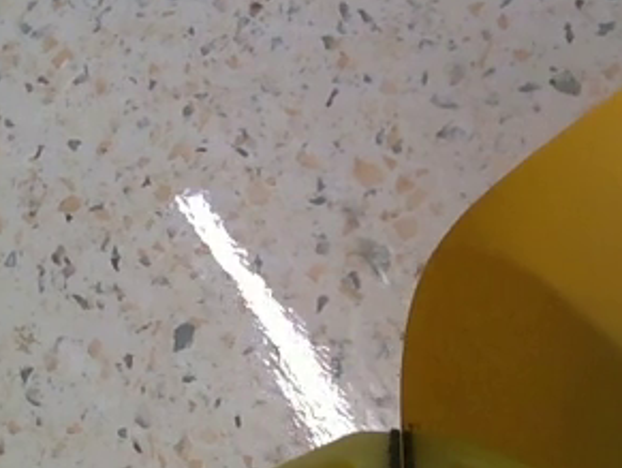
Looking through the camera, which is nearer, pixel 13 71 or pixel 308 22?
pixel 308 22

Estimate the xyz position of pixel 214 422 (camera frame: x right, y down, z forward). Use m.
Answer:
(-0.015, 0.030, 0.138)

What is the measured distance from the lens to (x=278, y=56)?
0.14 metres

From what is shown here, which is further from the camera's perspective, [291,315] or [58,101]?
[58,101]

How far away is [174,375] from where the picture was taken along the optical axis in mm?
142

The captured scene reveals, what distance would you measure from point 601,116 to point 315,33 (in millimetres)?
49

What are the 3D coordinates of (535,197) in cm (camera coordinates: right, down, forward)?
(3.1, -0.5, 11.4)

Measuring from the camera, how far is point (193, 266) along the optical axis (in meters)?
0.14

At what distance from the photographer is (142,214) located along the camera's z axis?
0.15 meters

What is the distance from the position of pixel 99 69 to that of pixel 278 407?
6.8 centimetres

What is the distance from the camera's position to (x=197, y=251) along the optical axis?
14.2cm

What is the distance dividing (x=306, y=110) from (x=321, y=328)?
0.04 m

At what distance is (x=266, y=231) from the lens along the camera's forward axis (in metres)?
0.14

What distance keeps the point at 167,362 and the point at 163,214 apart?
0.02 m

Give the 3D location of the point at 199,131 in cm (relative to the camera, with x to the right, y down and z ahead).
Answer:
(-1.9, -1.7, 14.3)

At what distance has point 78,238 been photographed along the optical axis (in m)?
0.15

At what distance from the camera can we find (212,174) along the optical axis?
0.464ft

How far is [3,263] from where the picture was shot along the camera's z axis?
6.23 inches

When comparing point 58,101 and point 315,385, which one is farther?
point 58,101

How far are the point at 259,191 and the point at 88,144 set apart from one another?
1.40 inches
